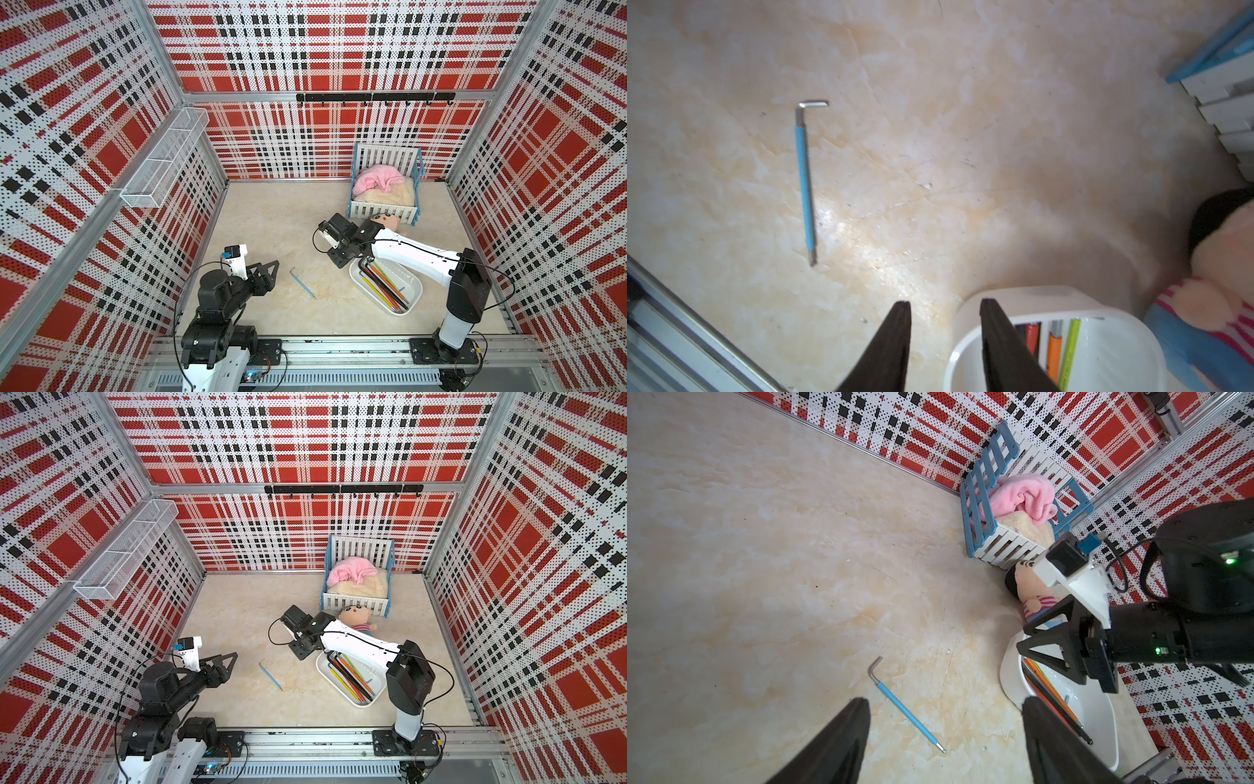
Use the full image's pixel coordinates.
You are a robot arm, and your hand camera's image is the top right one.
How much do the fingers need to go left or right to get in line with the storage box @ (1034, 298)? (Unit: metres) From here, 0.080 metres right.
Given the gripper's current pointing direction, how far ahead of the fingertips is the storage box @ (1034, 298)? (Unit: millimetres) About 70 millimetres along the axis.
